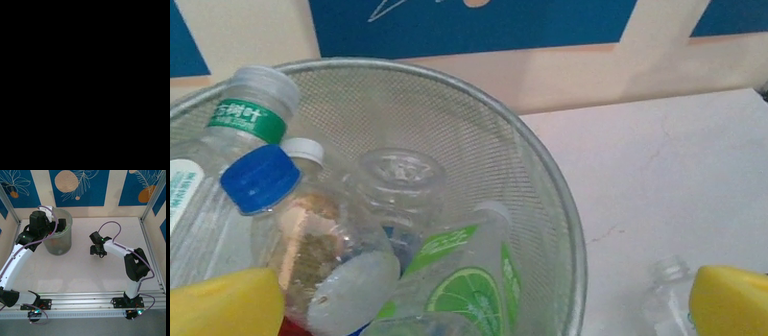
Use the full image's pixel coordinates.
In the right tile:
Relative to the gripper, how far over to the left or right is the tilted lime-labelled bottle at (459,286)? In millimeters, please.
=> Left by 12 mm.
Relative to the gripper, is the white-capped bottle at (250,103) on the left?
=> Yes.
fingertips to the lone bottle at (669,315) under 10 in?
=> No.
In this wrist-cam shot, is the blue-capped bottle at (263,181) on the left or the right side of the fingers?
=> Left.
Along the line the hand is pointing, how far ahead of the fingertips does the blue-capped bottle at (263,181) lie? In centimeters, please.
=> 7.7 cm.
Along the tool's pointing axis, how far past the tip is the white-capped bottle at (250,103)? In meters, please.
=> 0.131 m.
